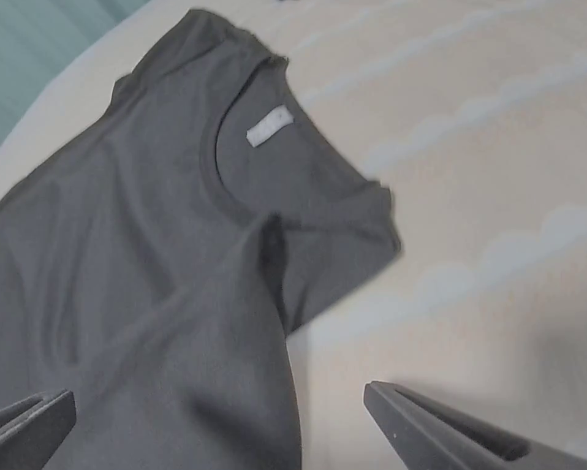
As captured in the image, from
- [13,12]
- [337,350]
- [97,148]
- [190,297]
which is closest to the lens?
[337,350]

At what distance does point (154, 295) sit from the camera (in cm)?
17.1

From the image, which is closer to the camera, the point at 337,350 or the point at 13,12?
the point at 337,350

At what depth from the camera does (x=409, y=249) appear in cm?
13.9

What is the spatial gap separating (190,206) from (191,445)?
0.463 ft

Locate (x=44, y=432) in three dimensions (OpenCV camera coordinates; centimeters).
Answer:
(-6.2, 5.4, 5.8)

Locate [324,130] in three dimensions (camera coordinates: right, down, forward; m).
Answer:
(0.021, -0.065, 0.197)

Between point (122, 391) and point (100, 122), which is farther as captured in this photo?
point (100, 122)

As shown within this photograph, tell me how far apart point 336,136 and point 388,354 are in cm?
12.6

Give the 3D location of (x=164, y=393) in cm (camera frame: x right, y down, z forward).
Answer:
(-5.9, 7.7, 13.5)

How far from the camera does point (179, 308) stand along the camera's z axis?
160mm

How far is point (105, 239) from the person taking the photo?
216 millimetres

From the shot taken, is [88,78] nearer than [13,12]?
Yes

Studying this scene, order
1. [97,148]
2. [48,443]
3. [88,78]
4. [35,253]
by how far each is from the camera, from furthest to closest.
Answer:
[88,78] > [97,148] > [35,253] > [48,443]

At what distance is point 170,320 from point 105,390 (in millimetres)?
57

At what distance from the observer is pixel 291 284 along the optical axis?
147 mm

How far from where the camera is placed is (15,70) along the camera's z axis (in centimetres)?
126.4

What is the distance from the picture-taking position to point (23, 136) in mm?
683

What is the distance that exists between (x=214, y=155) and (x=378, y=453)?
0.199m

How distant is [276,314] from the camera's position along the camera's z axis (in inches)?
5.58

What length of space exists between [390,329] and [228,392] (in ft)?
0.236

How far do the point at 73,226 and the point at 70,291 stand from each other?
0.251 feet

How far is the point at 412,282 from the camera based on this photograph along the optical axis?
5.14 inches
